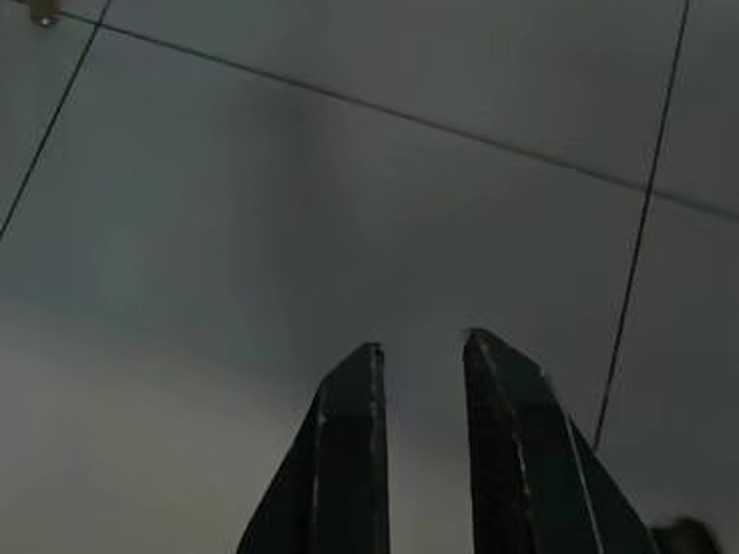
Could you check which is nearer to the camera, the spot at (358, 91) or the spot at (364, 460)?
the spot at (364, 460)

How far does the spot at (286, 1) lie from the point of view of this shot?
0.869 m

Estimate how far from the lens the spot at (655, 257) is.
0.826 m

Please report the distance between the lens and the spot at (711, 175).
0.864 m

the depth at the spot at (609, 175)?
0.838 m

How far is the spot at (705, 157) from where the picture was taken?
0.870 m

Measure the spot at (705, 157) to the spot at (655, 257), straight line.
0.134 m

